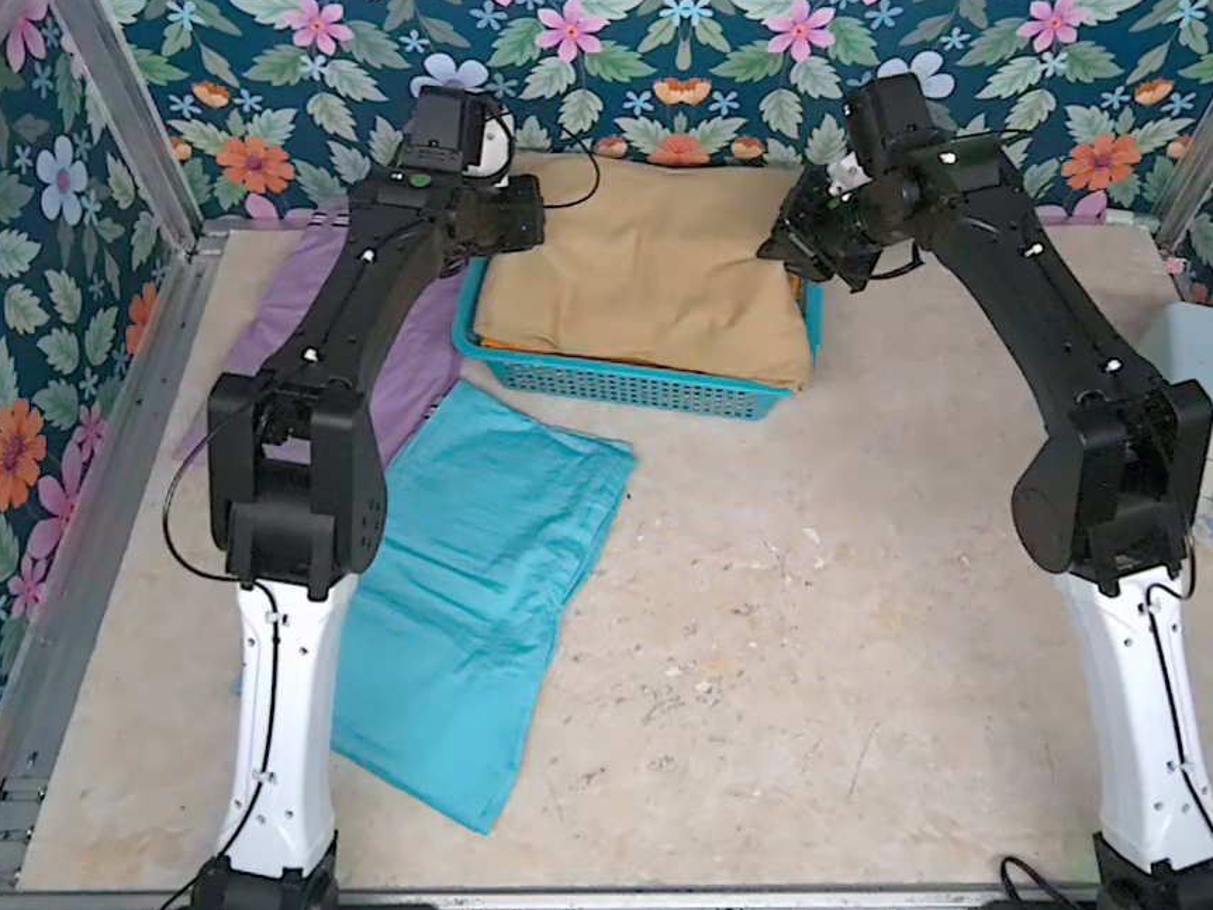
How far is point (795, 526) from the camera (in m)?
0.97
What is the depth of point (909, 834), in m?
0.81
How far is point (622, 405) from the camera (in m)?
1.05
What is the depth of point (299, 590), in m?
0.63
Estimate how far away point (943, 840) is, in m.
0.81
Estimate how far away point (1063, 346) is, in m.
0.64
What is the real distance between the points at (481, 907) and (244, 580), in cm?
35.3
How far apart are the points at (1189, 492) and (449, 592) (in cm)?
58.9
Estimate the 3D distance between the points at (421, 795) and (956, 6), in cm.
88.7
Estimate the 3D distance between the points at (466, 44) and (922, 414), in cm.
61.3
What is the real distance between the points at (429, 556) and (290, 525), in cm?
32.9
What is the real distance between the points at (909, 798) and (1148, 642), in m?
0.28
